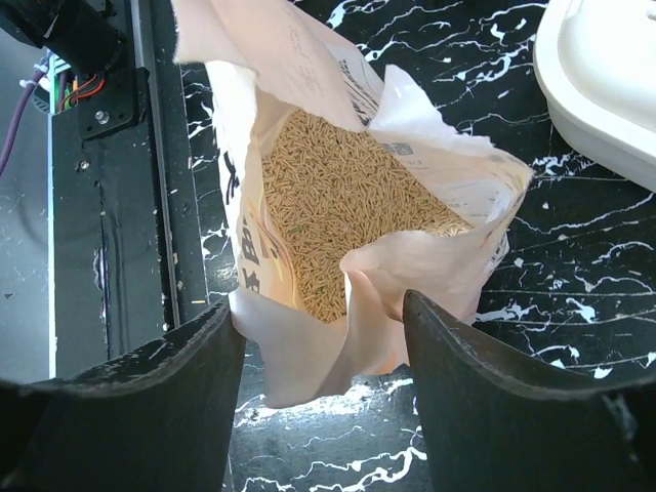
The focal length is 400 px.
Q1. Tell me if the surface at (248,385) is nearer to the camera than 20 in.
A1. yes

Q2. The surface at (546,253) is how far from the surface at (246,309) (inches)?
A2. Looks like 10.0 in.

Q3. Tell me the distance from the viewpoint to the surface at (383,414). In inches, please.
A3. About 11.8 in from the camera.

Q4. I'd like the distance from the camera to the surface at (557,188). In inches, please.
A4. 12.0 in or so.

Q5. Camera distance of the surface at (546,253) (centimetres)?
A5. Somewhere near 29.7 cm.

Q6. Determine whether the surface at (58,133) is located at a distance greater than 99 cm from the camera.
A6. no

